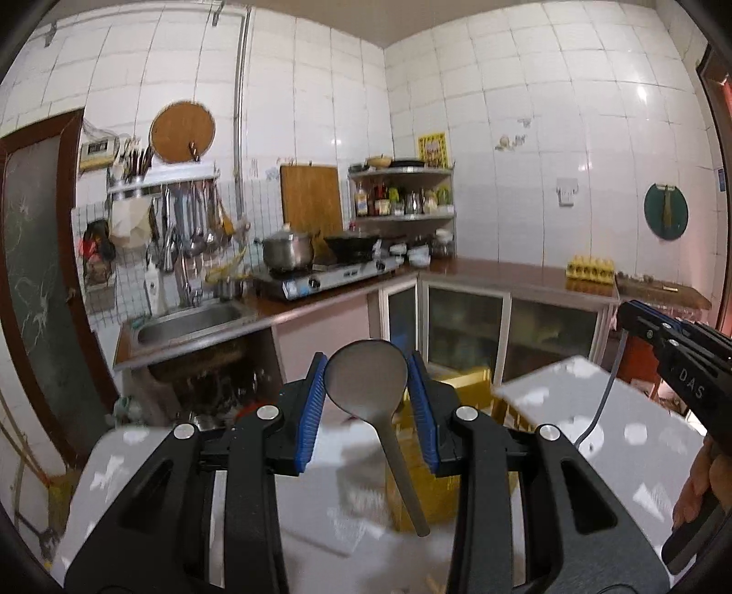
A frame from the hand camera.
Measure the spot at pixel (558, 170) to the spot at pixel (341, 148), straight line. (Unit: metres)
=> That's roughly 1.48 meters.
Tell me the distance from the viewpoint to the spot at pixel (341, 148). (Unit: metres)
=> Somewhere near 1.83 meters.
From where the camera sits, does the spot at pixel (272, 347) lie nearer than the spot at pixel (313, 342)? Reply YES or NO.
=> YES
